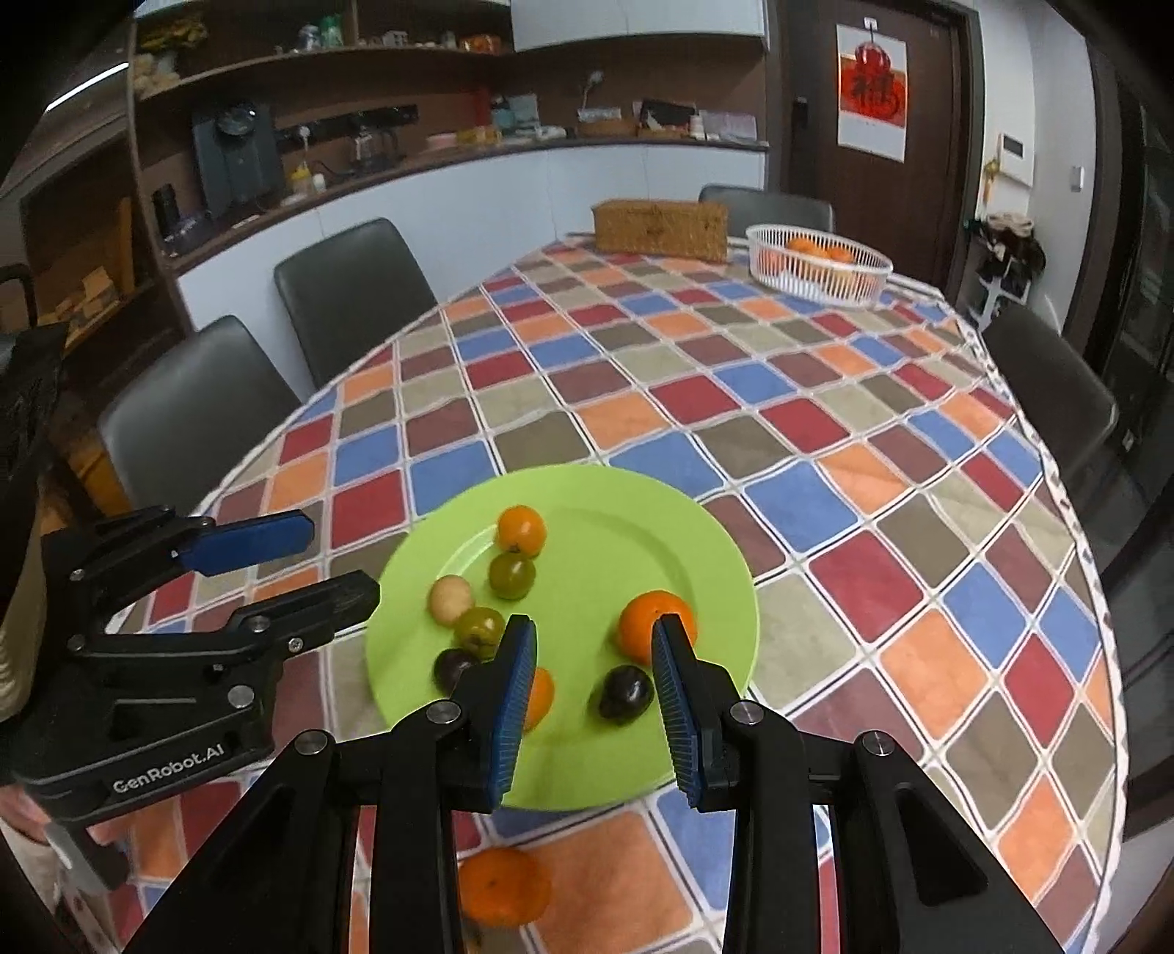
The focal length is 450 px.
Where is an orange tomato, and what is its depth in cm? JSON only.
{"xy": [519, 525], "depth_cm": 26.5}
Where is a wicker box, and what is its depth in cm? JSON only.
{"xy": [646, 227], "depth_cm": 71.7}
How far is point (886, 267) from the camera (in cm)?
54.0
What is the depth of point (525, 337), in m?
0.517
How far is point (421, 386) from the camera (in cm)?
45.7
